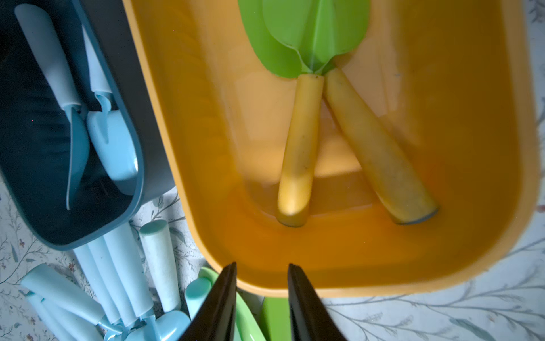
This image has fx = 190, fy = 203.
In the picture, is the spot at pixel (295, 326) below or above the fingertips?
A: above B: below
B
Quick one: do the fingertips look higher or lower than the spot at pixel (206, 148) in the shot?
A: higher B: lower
B
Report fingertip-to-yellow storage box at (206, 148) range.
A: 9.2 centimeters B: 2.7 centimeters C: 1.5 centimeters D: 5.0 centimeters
A
